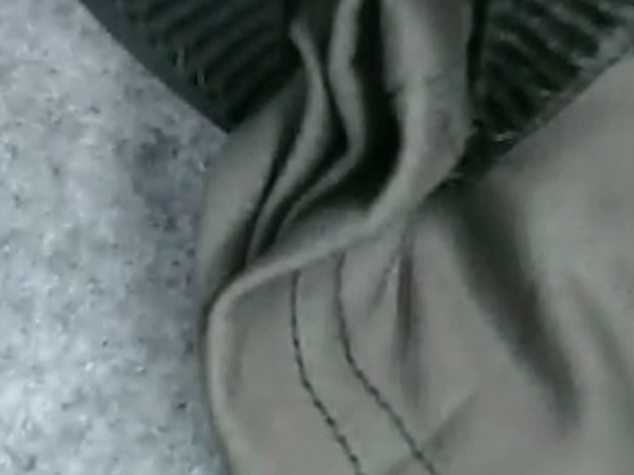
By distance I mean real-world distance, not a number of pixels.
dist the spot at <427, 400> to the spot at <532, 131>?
35 mm

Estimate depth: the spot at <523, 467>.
115 mm

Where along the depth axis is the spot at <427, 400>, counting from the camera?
117 mm

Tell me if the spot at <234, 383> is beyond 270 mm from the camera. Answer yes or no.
no

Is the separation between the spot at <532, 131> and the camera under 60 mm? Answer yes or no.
no

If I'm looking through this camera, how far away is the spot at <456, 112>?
110 mm

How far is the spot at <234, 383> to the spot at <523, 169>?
46 mm

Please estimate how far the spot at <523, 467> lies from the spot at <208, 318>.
42 mm

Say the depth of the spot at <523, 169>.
124 mm

